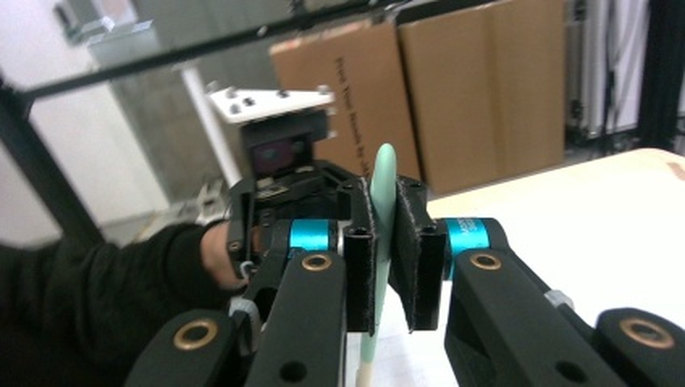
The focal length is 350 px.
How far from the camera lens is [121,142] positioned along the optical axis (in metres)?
2.594

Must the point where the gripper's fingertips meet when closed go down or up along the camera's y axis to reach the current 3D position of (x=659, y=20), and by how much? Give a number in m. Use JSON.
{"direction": "up", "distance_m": 0.516}

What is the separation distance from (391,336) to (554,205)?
0.313m

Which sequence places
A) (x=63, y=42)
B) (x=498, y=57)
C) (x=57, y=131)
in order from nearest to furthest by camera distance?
(x=498, y=57)
(x=63, y=42)
(x=57, y=131)

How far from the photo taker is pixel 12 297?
13.06 inches

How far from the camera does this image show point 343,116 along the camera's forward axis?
1.842 meters

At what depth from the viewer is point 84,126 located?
2538mm

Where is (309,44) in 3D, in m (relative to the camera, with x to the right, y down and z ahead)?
(-0.163, -0.717, 1.693)

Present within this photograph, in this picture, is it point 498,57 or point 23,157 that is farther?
point 498,57

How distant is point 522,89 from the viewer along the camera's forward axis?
1.749 m

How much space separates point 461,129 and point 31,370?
1817 millimetres

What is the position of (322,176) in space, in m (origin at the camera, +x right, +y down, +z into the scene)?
(-0.014, -0.011, 0.235)

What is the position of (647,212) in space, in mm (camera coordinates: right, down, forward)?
(378, 25, 433)

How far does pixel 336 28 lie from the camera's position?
1.754m

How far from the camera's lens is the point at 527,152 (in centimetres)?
187.7

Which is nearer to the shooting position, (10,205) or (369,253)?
(369,253)

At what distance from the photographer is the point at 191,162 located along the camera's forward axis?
265.1 cm

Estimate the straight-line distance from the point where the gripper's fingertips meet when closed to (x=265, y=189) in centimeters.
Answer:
13.1

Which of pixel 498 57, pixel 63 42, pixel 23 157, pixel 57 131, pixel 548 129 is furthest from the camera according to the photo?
pixel 57 131

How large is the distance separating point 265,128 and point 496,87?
5.880 feet

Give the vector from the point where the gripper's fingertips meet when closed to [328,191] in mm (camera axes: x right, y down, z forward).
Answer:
(-18, -7, 119)

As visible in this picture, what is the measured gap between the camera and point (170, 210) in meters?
2.739

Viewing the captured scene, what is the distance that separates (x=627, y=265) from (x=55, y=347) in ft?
1.908

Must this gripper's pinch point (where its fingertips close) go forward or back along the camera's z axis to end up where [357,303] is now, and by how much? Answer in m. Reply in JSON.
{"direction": "back", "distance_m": 0.028}

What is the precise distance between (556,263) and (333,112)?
60.96 inches

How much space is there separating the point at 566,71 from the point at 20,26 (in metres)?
3.363

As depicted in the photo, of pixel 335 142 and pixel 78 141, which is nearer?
pixel 335 142
